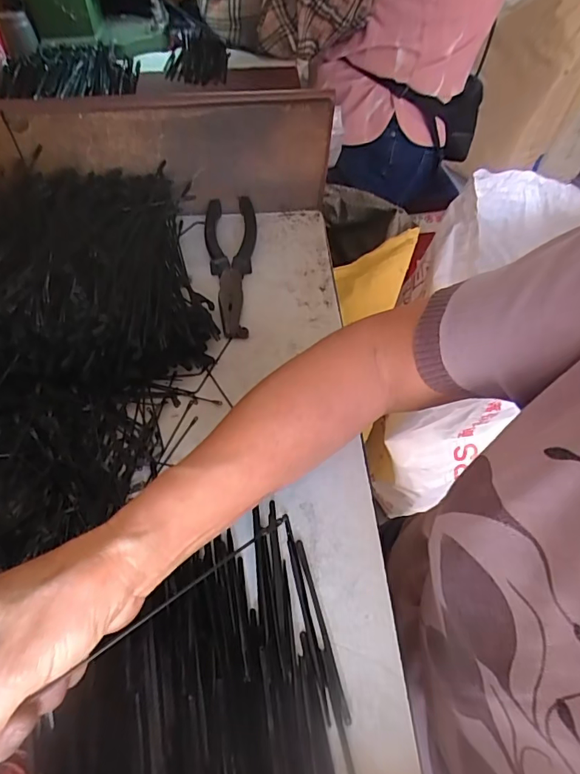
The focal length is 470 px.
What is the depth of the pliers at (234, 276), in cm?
46.1
